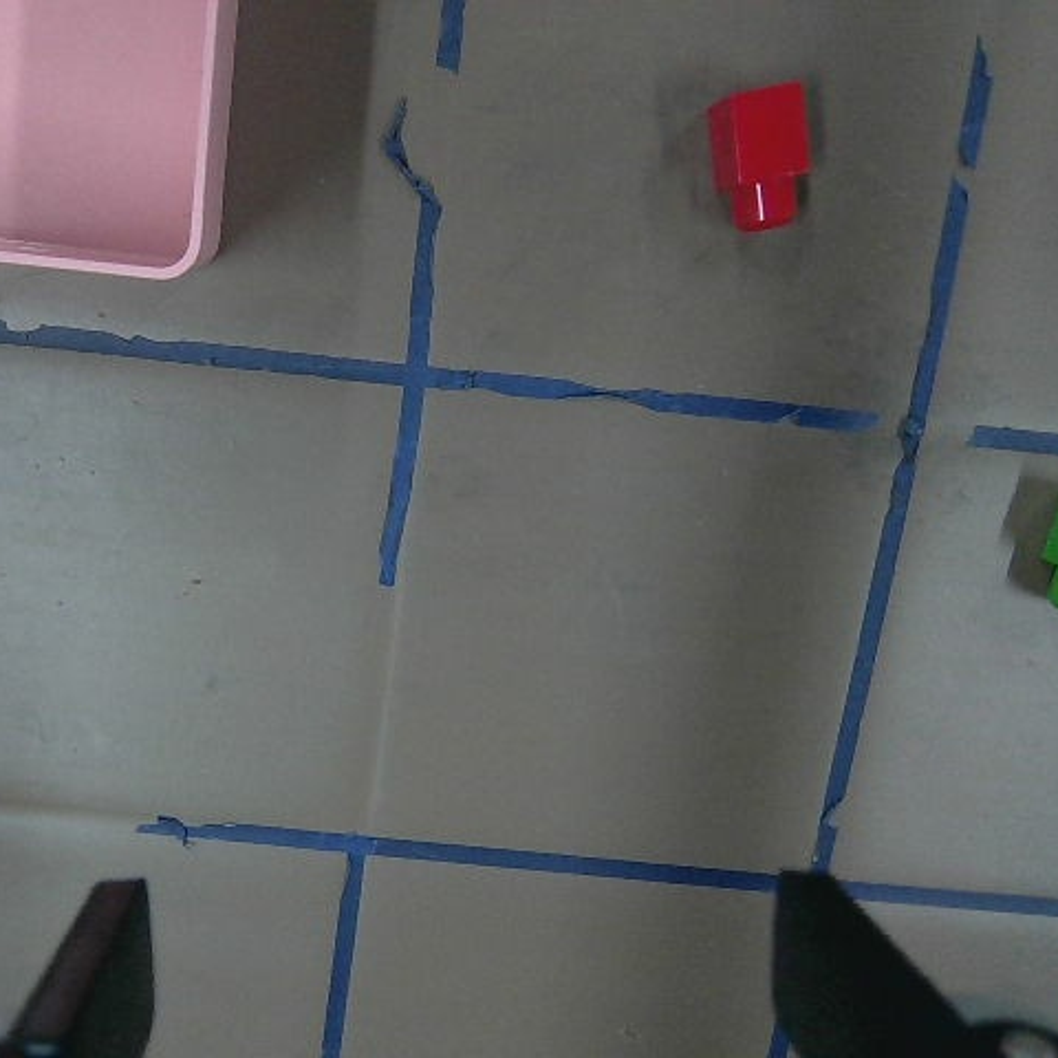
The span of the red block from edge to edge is 3.7 cm.
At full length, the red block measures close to 5.7 cm.
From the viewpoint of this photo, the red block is 42.7 cm away.
